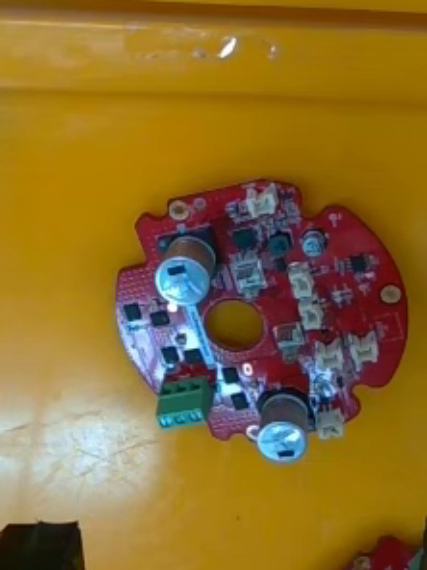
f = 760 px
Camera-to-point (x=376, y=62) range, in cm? 15.2 cm
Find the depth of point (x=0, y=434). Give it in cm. 27.1 cm
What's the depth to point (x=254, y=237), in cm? 22.7 cm
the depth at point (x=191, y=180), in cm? 22.9 cm
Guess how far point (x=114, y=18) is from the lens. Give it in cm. 14.9 cm
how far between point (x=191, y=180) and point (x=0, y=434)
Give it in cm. 11.3 cm
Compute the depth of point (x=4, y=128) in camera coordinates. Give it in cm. 22.1 cm
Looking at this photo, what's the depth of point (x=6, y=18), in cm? 14.8 cm
